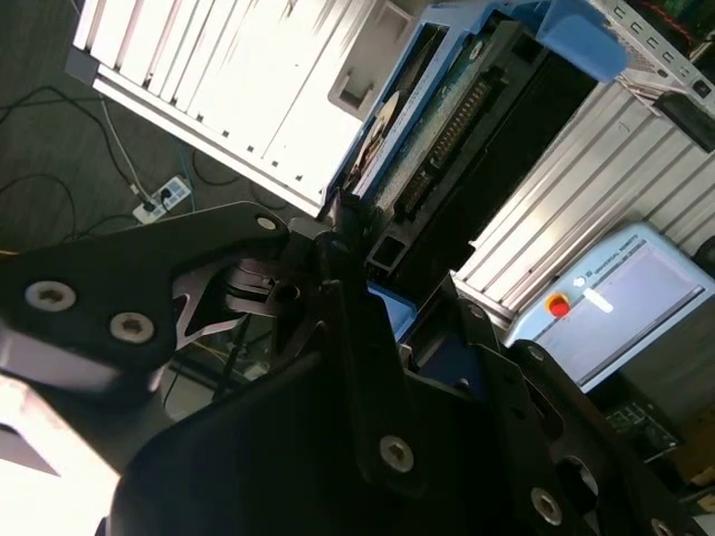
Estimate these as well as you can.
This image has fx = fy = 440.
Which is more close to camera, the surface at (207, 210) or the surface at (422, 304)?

surface at (207, 210)

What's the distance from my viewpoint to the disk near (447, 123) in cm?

11.8

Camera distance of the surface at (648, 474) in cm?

9.6

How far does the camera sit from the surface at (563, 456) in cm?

10.1

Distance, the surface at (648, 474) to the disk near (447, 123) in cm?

9.5

